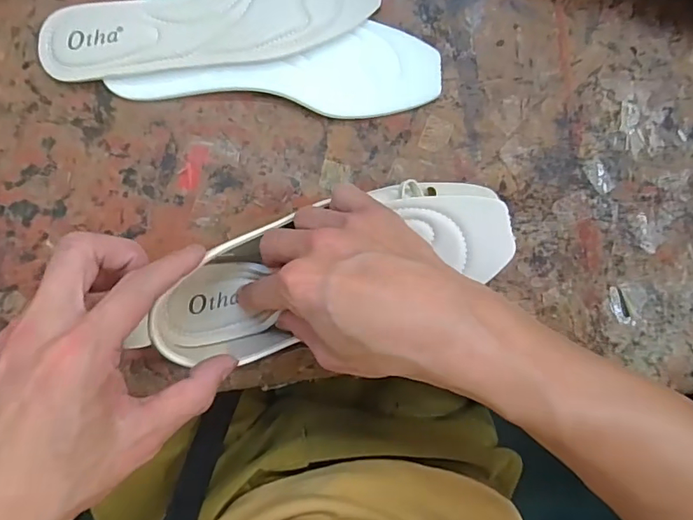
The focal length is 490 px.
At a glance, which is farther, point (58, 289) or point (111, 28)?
point (111, 28)

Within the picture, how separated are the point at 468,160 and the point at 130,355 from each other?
0.28 metres

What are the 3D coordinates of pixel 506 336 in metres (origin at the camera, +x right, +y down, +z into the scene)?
(0.081, 0.037, 0.249)

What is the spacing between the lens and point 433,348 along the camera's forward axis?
24.6 centimetres

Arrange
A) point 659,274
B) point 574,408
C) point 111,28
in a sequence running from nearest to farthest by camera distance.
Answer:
1. point 574,408
2. point 111,28
3. point 659,274

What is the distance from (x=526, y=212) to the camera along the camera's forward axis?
37.7 cm

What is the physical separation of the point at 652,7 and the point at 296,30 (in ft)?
0.96

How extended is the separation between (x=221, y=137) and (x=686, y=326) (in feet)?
1.27

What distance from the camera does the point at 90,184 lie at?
0.36 m

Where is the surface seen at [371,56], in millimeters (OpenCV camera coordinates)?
(19, -156, 360)

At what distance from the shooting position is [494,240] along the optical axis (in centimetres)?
30.9

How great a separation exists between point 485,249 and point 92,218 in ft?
0.90

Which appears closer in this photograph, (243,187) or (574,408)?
(574,408)

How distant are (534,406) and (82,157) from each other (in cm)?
33.4

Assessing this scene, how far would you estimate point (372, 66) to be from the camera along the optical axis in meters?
0.36

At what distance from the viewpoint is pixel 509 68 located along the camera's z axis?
37.1 cm

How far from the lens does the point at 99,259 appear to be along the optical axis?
0.856 ft

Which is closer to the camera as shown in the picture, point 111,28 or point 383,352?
point 383,352

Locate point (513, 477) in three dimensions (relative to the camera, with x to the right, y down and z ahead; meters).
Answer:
(0.158, 0.200, 0.482)

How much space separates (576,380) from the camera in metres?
0.25

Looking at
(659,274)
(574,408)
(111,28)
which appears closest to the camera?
(574,408)

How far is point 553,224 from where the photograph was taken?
0.38m

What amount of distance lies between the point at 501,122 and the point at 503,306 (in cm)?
17.8
